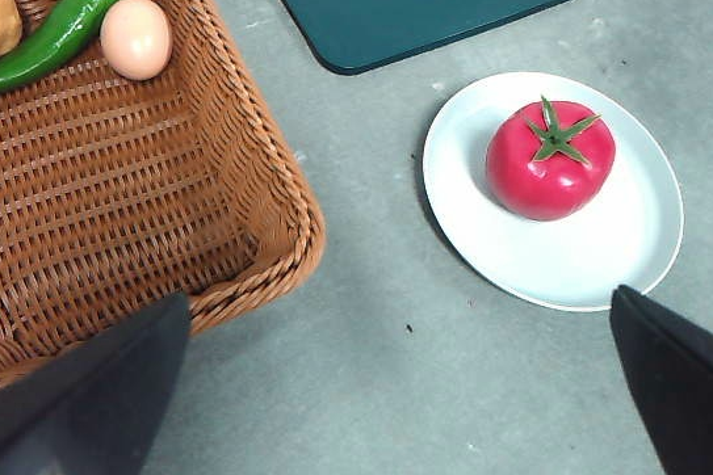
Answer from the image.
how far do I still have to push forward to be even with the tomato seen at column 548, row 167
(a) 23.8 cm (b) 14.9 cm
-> a
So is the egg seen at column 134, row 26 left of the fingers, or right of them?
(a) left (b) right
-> a
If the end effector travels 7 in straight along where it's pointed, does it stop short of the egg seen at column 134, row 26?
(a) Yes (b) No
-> a
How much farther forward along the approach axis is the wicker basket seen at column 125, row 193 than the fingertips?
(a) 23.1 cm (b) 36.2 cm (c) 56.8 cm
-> a
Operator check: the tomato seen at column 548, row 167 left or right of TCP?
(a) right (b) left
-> a
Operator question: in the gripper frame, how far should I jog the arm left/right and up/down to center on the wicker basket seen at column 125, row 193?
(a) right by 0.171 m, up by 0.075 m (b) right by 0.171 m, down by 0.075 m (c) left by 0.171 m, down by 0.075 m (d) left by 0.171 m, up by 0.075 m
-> c
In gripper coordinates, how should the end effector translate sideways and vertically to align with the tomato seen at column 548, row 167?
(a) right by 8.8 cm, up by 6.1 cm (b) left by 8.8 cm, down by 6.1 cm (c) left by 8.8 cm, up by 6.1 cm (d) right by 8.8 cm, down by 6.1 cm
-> d
